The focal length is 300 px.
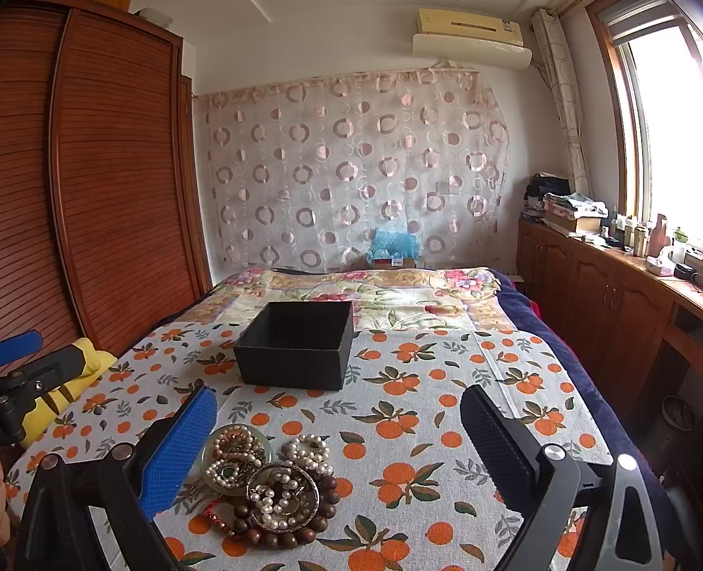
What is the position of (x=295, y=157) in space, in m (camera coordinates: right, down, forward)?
(-0.394, -0.936, 2.028)

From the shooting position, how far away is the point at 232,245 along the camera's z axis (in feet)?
7.52

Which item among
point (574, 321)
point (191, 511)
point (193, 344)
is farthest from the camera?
point (574, 321)

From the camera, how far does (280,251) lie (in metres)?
2.29

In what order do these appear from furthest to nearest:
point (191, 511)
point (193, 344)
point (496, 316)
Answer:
1. point (496, 316)
2. point (193, 344)
3. point (191, 511)

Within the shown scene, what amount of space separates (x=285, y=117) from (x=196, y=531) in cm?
230.9

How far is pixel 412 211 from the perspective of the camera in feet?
6.95

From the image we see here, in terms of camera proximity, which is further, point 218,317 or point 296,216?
point 296,216

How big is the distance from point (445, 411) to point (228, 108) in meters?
2.47

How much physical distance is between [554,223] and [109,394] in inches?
82.95

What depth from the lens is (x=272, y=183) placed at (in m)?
2.10

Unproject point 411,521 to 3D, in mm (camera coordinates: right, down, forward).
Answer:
(48, 178, 174)

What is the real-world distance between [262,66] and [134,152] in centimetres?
150.4

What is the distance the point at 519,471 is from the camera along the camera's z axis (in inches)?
2.31

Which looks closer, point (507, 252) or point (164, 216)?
point (164, 216)

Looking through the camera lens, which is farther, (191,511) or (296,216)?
(296,216)

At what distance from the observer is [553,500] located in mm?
43

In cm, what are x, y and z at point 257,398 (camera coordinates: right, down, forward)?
(-10.9, 13.1, 32.0)

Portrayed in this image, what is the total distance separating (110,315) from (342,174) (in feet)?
5.64

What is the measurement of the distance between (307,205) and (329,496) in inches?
83.29

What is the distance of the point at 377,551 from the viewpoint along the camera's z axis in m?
0.15

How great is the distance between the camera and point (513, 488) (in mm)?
59

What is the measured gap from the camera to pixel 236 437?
23.3 cm
